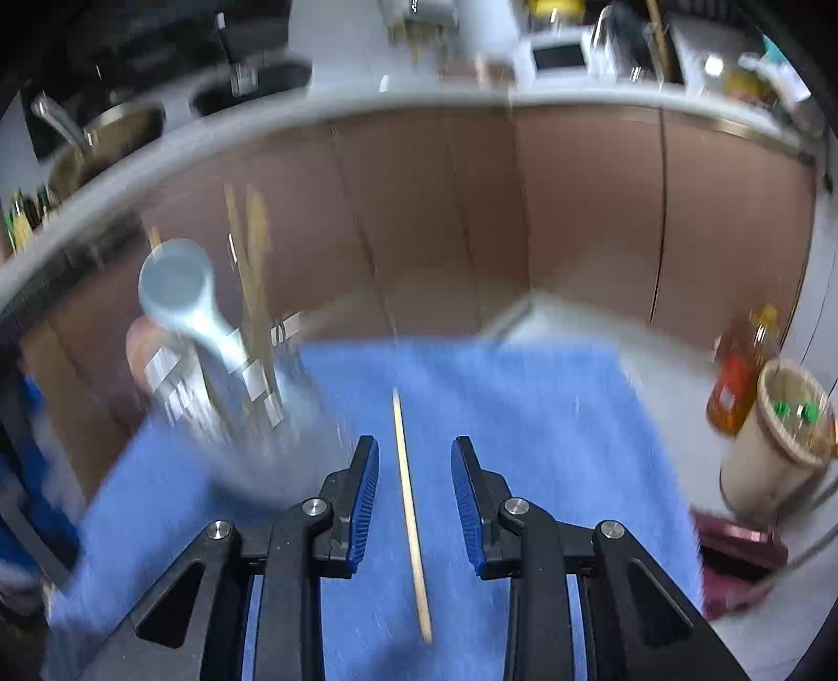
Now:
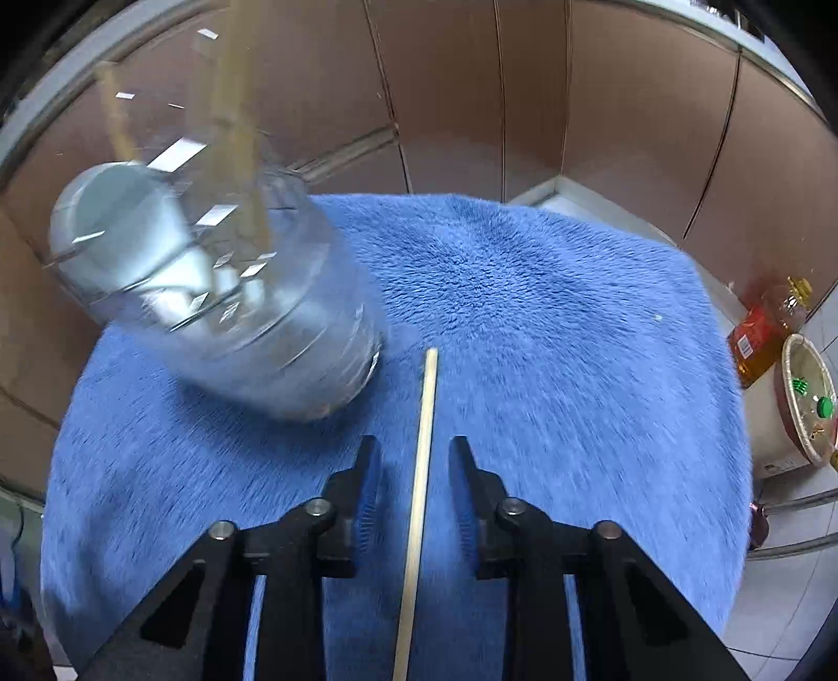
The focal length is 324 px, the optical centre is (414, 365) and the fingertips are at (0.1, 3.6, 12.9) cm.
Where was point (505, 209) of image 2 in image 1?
[453, 351]
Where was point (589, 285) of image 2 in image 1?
[518, 399]
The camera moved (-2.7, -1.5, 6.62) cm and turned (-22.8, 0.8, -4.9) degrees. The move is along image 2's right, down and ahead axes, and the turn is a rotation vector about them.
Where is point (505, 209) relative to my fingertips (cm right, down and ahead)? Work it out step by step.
In image 1: (453, 351)
Lens distortion: too large to triangulate
Estimated depth ≈ 21.1 cm
Right of the camera ≈ 6.7 cm
Down from the camera ≈ -11.4 cm
From the fingertips = (right, down, depth) - fingertips = (6.7, -11.4, 21.1) - (0.1, 3.6, 12.9) = (6.6, -15.0, 8.2) cm
Is that point where the fingertips would close? no
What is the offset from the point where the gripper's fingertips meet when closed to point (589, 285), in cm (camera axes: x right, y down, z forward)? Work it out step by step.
In image 1: (518, 399)
Lens distortion: too large to triangulate
Estimated depth ≈ 17.3 cm
Right of the camera ≈ 10.8 cm
Down from the camera ≈ -4.9 cm
From the fingertips = (right, down, depth) - fingertips = (10.8, -4.9, 17.3) - (0.1, 3.6, 12.9) = (10.7, -8.5, 4.4) cm
Is that point where the fingertips would close? no
